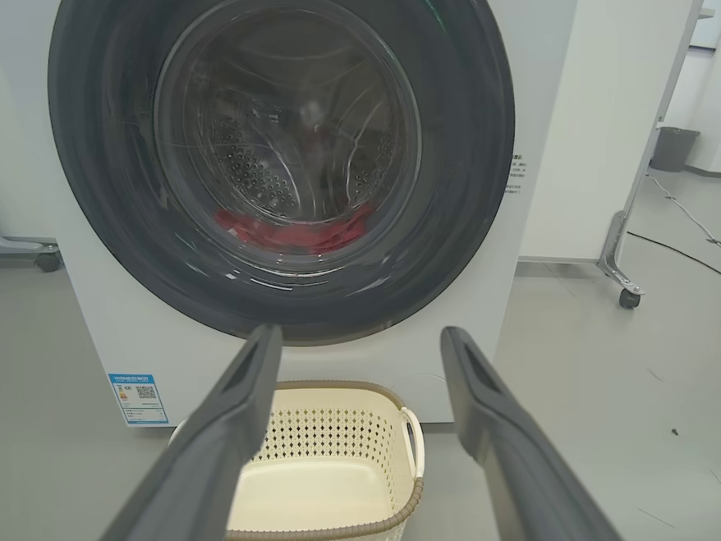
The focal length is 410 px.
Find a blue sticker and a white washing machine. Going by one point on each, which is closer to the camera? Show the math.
Blue sticker: at (135, 391), depth ~ 54.7 cm
White washing machine: at (286, 130), depth ~ 45.1 cm
Compare the depths: 45.1 < 54.7
Closer: white washing machine
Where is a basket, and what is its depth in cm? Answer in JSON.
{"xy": [329, 487], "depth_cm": 53.3}
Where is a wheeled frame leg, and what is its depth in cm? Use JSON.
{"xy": [632, 292], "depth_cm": 97.7}
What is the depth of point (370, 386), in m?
0.530
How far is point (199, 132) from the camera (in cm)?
43.4
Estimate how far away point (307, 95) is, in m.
0.430
